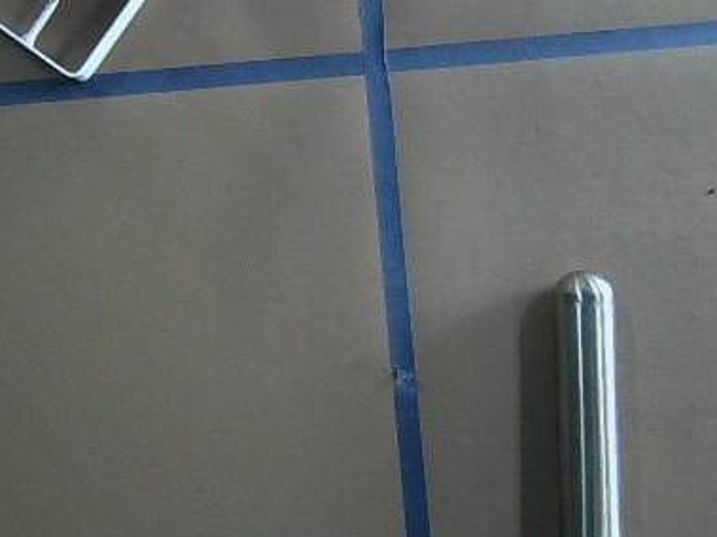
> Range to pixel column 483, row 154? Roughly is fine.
37 centimetres.
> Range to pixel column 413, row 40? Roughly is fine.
36 centimetres.
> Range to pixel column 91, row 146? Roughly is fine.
36 centimetres.
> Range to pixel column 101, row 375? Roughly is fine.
36 centimetres.
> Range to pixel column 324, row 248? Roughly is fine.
37 centimetres.
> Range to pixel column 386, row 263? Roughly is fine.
37 centimetres.
